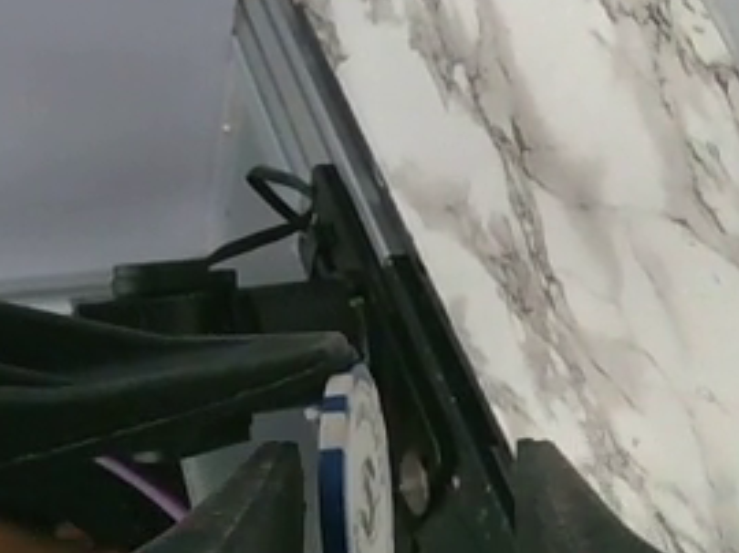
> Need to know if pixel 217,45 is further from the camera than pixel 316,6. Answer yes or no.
Yes
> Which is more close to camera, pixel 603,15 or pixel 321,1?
pixel 603,15
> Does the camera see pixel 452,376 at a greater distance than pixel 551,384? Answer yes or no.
Yes
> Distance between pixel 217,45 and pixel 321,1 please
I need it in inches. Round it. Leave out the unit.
7
